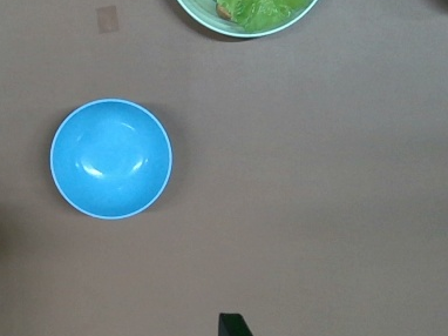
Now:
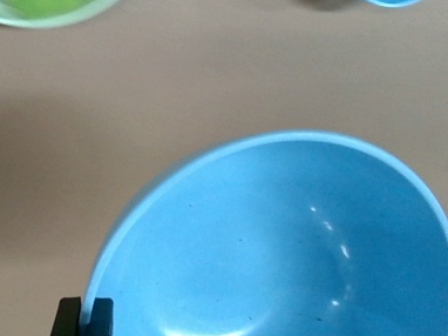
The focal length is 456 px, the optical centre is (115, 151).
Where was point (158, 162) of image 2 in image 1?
[334, 135]
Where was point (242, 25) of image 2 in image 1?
[396, 32]
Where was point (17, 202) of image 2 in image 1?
[231, 160]
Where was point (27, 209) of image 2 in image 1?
[238, 165]
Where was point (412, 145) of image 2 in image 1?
out of view
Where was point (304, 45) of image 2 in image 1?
out of view
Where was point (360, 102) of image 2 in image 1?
out of view
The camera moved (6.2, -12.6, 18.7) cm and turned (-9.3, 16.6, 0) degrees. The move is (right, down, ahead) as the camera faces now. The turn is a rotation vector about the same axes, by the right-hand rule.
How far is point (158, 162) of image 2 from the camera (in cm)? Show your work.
Match in image 1: (334, 135)
Lens distortion: small
Without the rotation = (334, 135) rotated by (9.3, -16.6, 0) degrees = (190, 64)
Parallax in y = 64 − 162 = -98 px
Pixels from centre = 64 − 151 = -87 px
Depth = (focal length × move down − pixels from centre × move ahead) / parallax = (456 × (-12.6) − (-87) × 18.7) / (-98) = (-5745.6 − (-1626.9)) / (-98) = -4118.7 / (-98) = 42.0 cm
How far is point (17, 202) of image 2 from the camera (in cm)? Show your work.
Match in image 1: (231, 160)
Lens distortion: small
Without the rotation = (231, 160) rotated by (9.3, -16.6, 0) degrees = (97, 86)
Parallax in y = 86 − 202 = -116 px
Pixels from centre = 86 − 151 = -65 px
Depth = (focal length × move down − pixels from centre × move ahead) / parallax = (456 × (-12.6) − (-65) × 18.7) / (-116) = (-5745.6 − (-1215.5)) / (-116) = -4530.1 / (-116) = 39.1 cm
